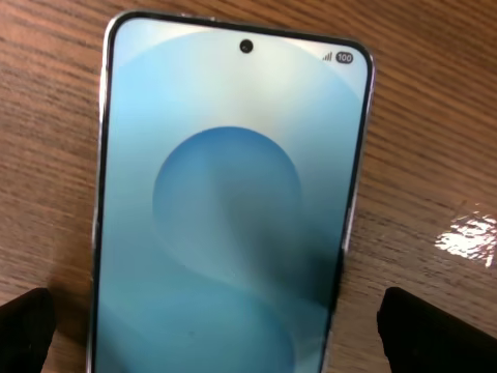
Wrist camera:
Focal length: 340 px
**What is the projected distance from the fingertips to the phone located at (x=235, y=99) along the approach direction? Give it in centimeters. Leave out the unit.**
2.5

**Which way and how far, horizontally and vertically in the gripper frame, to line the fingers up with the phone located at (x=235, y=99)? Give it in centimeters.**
right: 0.6 and up: 5.3

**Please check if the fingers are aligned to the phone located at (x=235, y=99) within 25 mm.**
no

